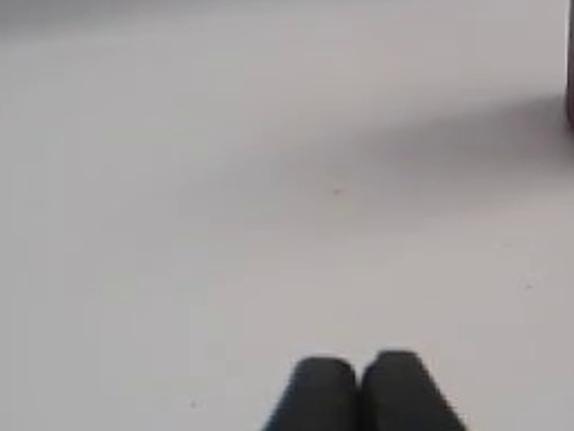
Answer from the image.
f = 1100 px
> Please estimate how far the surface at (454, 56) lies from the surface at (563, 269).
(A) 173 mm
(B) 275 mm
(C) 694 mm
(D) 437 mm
A
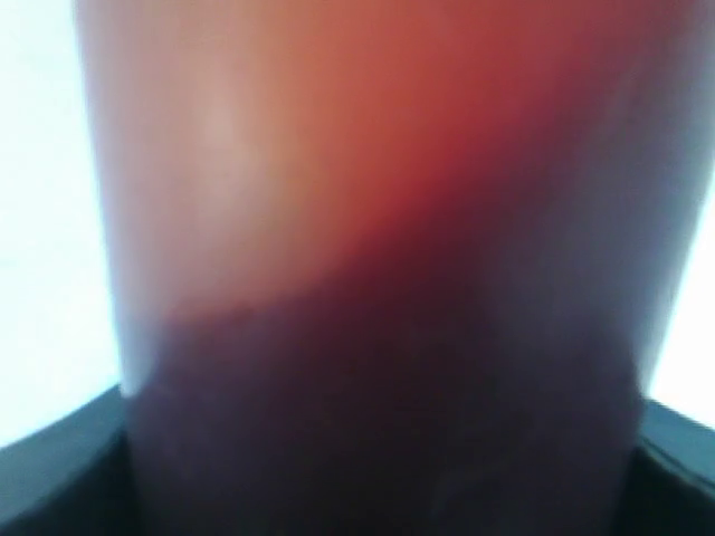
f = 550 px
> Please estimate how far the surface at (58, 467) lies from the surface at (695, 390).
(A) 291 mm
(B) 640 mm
A
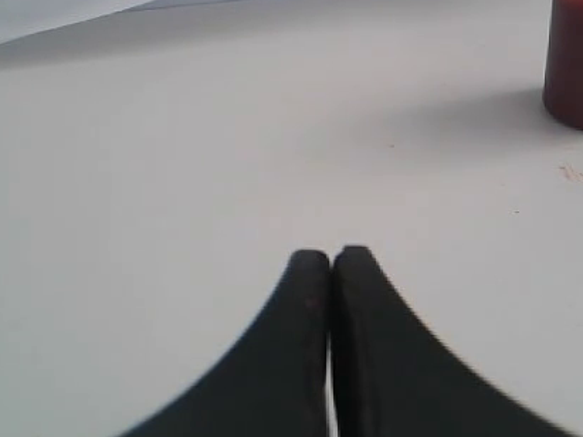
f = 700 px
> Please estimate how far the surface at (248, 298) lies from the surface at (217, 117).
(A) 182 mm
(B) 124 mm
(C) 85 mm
A
